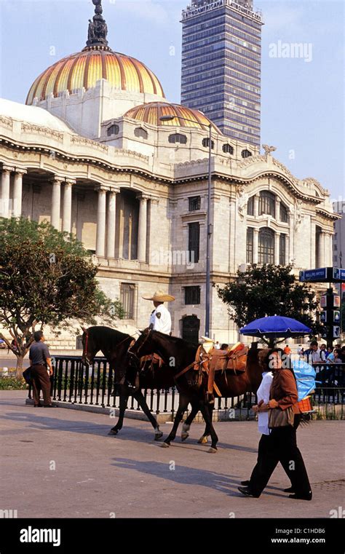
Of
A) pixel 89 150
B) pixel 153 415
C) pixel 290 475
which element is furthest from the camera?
pixel 89 150

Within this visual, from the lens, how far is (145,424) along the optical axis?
52.9 feet

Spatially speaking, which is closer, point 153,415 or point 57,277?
point 153,415

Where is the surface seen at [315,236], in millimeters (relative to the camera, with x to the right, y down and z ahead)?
(16044, -4572, 78812)

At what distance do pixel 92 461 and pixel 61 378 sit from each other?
8.79 m

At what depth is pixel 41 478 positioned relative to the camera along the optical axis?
9461 mm

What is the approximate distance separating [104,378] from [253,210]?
50.5m

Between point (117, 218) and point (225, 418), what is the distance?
161 feet

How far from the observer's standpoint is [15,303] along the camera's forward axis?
28922 millimetres

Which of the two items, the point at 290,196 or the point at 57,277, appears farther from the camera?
the point at 290,196

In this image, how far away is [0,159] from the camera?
52.4 meters

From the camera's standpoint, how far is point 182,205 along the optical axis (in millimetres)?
65250

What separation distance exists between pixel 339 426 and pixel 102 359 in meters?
6.25

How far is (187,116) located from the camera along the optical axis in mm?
72625

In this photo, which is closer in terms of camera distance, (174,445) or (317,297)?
(174,445)

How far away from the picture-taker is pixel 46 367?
18672 millimetres

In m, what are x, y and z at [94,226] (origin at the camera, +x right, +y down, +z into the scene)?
(-7.04, -4.56, 63.81)

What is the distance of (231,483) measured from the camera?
987cm

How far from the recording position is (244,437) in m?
14.5

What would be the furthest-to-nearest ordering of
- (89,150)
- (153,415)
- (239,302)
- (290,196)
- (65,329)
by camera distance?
(290,196)
(89,150)
(239,302)
(65,329)
(153,415)

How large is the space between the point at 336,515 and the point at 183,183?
57.8m

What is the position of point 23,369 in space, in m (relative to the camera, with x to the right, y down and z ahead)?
(-7.40, 4.60, 34.94)

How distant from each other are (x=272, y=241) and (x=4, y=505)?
206 ft
